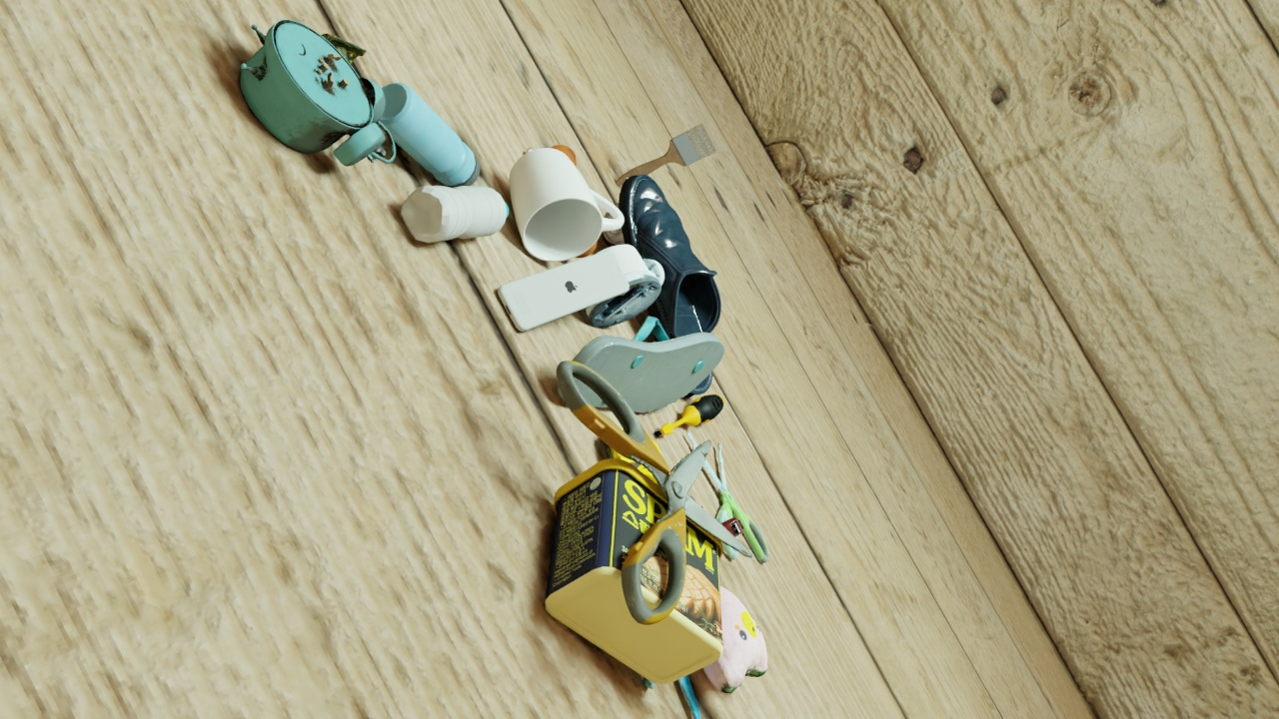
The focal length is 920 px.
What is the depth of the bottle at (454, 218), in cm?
77.3
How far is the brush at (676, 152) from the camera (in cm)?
125.5
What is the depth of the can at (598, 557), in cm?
67.4
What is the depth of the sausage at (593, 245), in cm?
100.1
